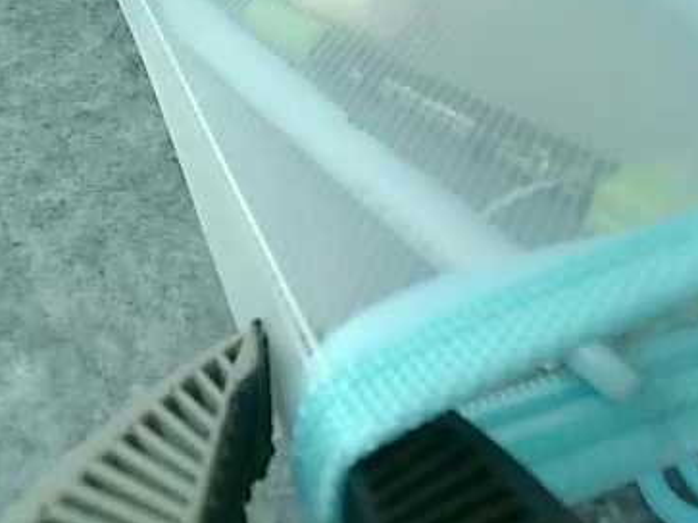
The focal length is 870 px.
1. Estimate depth: pixel (x=79, y=348).
(A) 15.0 inches
(B) 7.8 inches
B
2. Depth to pixel (x=364, y=356), please.
(A) 3.9 inches
(B) 14.6 inches
(C) 28.4 inches
(D) 7.5 inches
A
3. Figure out whether pixel (x=258, y=502) or pixel (x=450, y=358) is nearer the camera.
(A) pixel (x=258, y=502)
(B) pixel (x=450, y=358)
B
4. Say the depth of pixel (x=108, y=293).
(A) 0.9 inches
(B) 8.0 inches
(C) 3.8 inches
(D) 1.8 inches
B
5. What is the distance between the camera and pixel (x=429, y=445)?
(A) 3.9 inches
(B) 17.1 inches
(C) 8.1 inches
(D) 35.8 inches
A
